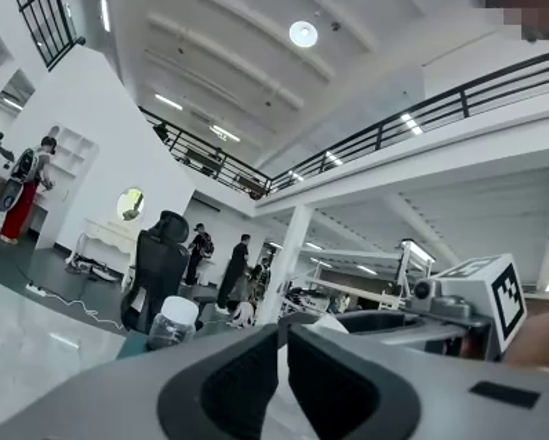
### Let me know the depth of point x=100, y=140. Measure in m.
2.849

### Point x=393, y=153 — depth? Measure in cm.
203.4

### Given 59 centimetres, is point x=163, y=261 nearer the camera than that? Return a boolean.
false

